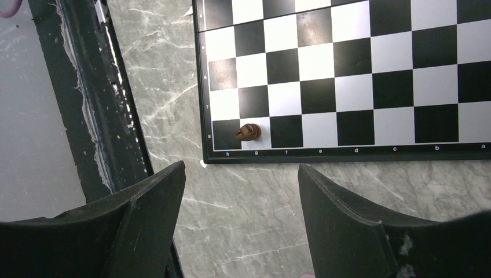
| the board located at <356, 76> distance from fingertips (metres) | 0.15 |
